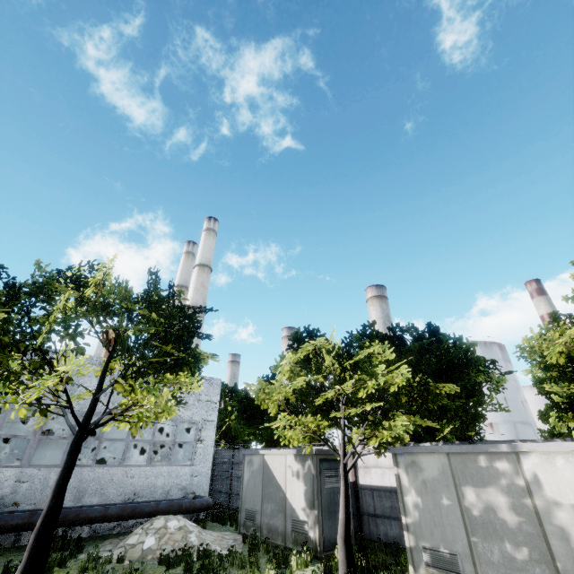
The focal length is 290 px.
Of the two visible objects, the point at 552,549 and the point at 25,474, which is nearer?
the point at 552,549

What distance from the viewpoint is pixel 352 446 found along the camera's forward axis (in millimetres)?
9125

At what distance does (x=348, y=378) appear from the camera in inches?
393

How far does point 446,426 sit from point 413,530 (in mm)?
6549

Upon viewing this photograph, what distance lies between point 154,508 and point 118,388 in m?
7.32

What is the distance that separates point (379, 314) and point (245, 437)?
1948 inches

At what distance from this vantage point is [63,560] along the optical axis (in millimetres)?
9383

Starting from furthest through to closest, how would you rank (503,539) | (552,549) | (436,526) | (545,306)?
(545,306), (436,526), (503,539), (552,549)

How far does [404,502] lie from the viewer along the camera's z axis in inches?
348

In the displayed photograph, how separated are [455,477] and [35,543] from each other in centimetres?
1201

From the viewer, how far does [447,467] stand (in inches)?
326

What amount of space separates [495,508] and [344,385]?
4629 millimetres

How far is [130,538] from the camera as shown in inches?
434

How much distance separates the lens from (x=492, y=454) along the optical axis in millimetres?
7617

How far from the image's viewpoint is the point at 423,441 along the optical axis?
13.9 meters

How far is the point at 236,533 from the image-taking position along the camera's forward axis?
551 inches

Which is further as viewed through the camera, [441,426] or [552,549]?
[441,426]

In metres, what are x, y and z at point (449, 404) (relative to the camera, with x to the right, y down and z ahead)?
(7.15, 5.14, 12.60)

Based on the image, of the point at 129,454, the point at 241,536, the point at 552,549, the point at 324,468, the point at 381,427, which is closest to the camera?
the point at 552,549

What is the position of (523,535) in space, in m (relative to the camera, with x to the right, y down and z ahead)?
(5.52, 5.81, 6.70)

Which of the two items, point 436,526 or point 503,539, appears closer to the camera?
point 503,539

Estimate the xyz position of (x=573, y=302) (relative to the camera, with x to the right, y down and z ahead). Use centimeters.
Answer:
(1125, 62, 1127)

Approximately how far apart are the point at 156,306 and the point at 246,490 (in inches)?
417
